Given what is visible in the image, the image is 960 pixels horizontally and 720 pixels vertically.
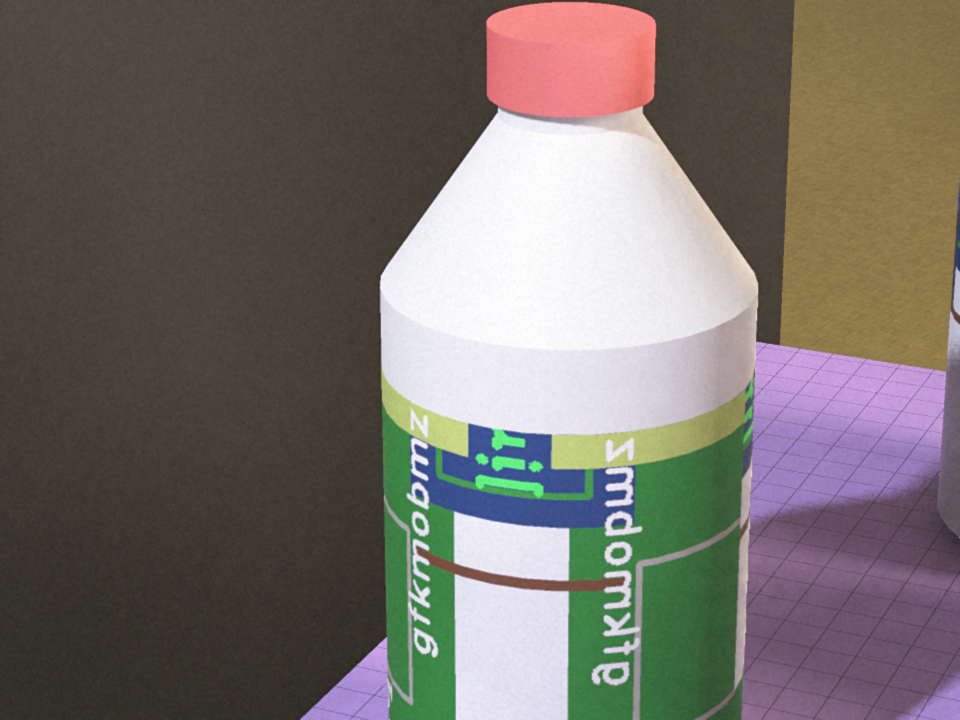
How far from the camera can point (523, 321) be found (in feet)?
1.446

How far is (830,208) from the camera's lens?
3001 mm

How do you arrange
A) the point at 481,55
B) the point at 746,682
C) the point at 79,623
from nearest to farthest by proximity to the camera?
the point at 746,682, the point at 79,623, the point at 481,55

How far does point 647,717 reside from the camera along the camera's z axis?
0.469m

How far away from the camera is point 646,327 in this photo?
44.1 centimetres

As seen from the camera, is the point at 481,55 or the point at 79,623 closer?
the point at 79,623

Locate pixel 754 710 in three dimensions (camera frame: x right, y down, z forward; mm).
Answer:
(59, 75, 546)

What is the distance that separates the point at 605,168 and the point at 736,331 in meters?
0.038

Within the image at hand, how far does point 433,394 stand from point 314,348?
1.599 feet

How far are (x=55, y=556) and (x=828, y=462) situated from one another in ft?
1.006

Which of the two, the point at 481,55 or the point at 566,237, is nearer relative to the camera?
the point at 566,237

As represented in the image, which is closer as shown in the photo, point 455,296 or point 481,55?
point 455,296

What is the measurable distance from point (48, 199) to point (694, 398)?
0.413 m

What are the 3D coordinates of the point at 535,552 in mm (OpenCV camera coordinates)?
(10, 34, 454)

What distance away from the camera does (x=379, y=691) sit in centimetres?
55.4

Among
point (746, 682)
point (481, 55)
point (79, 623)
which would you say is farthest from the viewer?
point (481, 55)

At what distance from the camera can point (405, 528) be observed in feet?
1.544

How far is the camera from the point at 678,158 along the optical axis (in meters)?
1.091

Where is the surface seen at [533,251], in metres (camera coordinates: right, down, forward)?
(0.009, -0.019, 0.443)

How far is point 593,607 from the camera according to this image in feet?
1.500

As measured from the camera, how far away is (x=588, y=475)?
0.447 meters

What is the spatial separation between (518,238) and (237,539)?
0.502 m

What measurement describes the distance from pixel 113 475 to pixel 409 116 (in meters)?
0.180
